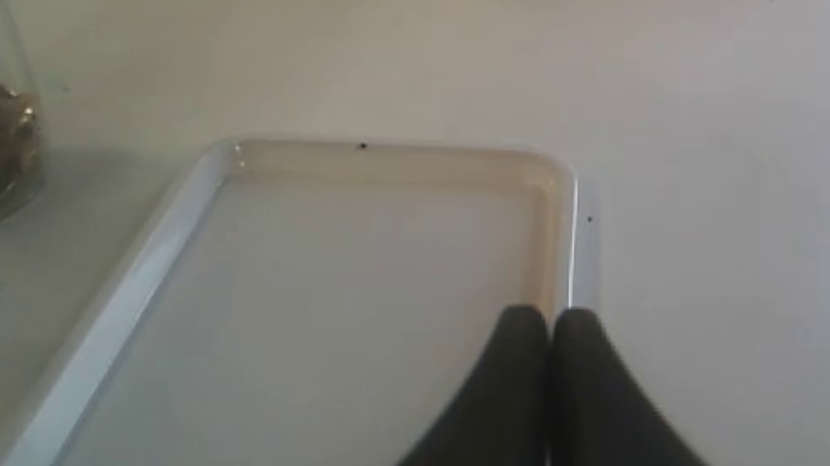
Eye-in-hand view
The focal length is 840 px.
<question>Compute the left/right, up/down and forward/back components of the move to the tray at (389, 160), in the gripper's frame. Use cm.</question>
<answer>left by 7.1 cm, down by 6.7 cm and forward by 28.8 cm</answer>
